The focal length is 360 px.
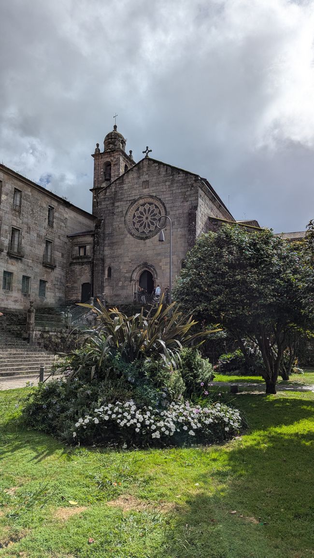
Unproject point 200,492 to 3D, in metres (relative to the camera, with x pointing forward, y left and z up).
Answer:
(4.05, -0.48, -2.38)

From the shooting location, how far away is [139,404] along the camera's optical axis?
6109 mm

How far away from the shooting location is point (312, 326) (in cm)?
1175

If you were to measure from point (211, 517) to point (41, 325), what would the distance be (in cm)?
2132

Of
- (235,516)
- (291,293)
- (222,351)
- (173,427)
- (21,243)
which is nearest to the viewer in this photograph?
(235,516)

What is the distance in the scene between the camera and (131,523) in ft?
10.9

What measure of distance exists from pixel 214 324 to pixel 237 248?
2.78 meters

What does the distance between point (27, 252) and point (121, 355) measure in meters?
24.1

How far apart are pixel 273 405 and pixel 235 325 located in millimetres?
2961

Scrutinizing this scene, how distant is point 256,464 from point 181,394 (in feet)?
6.60

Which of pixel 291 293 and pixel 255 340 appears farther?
pixel 255 340

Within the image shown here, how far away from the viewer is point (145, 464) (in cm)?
486

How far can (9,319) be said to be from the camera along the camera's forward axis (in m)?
24.3

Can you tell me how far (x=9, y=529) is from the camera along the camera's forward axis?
3.23 m

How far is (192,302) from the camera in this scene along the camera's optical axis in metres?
11.8

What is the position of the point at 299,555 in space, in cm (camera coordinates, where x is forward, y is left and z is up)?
(294, -115, -224)

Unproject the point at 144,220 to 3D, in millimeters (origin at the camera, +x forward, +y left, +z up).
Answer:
(30812, 1084, 4929)

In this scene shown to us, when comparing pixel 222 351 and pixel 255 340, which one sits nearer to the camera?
pixel 255 340

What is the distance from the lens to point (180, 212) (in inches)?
1145

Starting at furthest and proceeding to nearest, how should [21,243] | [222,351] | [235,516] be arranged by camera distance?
1. [21,243]
2. [222,351]
3. [235,516]

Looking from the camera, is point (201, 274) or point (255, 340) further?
point (255, 340)

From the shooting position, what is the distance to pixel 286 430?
23.5 feet

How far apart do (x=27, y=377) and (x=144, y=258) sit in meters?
16.8
